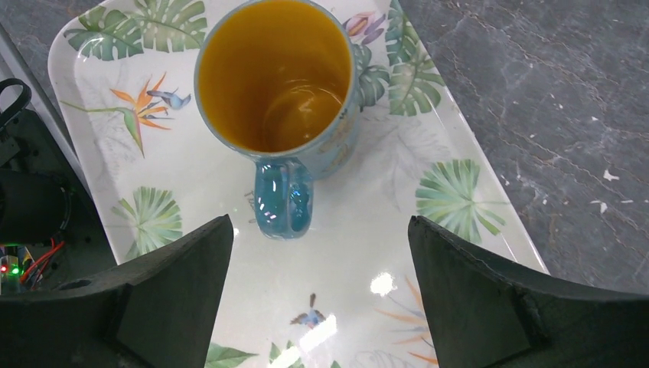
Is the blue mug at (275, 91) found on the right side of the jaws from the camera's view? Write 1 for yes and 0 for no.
0
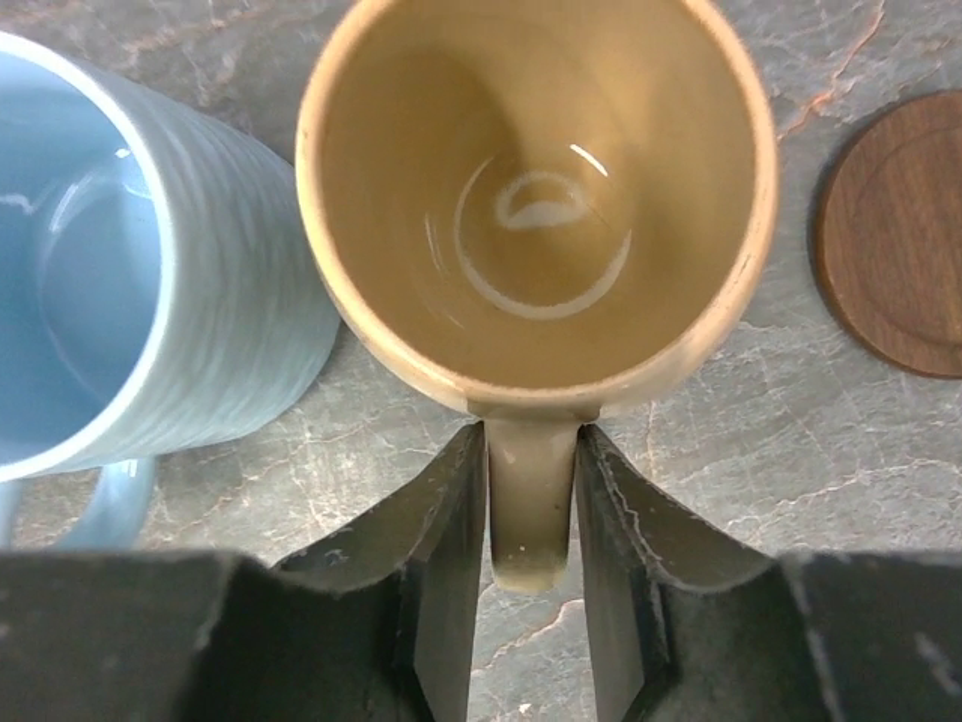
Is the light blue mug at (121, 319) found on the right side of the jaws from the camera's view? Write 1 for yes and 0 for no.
0
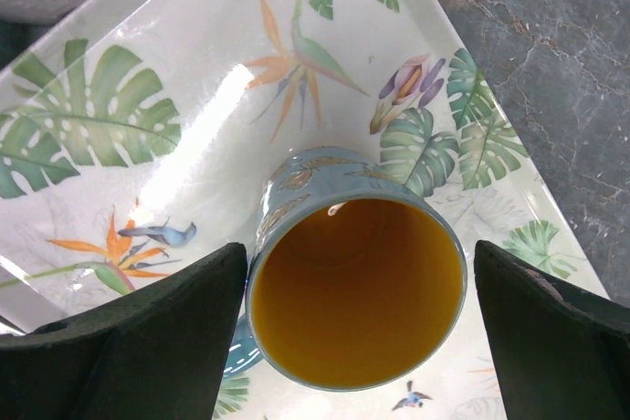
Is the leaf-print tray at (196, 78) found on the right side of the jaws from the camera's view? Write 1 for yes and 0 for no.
0
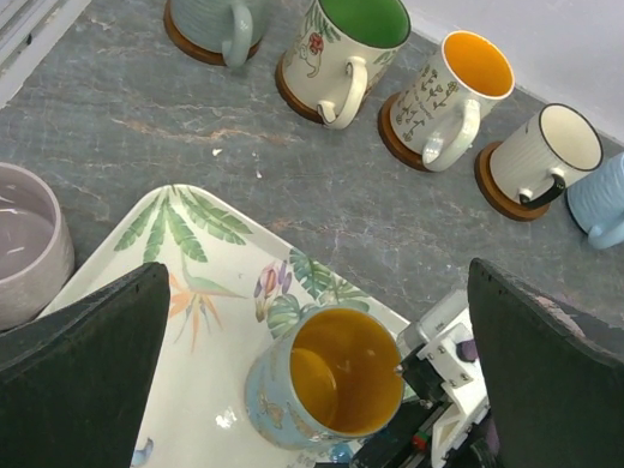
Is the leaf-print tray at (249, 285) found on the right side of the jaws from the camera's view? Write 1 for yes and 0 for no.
0
